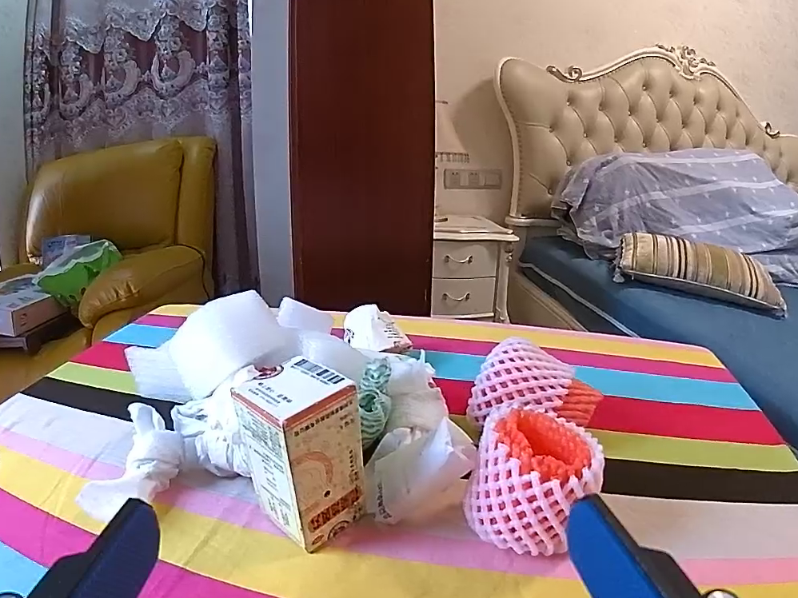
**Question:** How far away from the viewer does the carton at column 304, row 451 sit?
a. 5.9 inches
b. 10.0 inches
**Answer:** b

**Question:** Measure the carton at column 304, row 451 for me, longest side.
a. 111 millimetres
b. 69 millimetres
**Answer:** a

